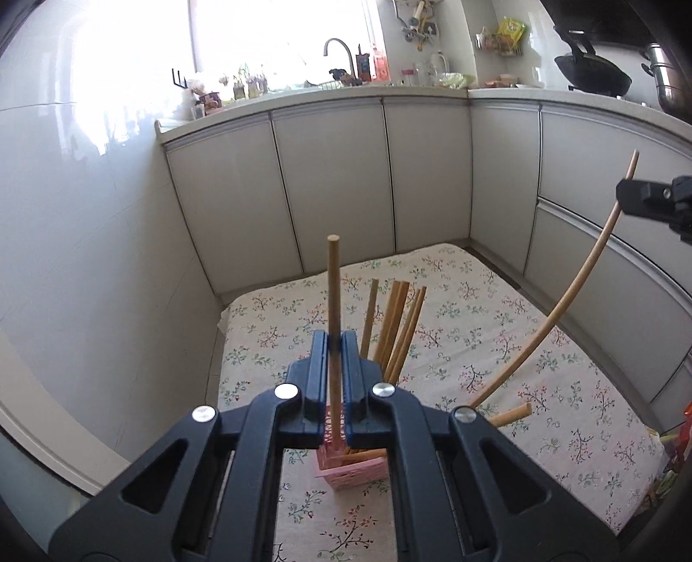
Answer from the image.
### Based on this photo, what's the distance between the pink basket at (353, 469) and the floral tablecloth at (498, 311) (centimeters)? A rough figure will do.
39 cm

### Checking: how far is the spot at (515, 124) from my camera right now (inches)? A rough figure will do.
25 in

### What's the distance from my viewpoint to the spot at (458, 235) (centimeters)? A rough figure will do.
112 cm

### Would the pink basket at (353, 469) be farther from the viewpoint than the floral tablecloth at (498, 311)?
Nope

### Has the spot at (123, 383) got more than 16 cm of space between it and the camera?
Yep

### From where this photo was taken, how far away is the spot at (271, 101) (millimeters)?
710 mm

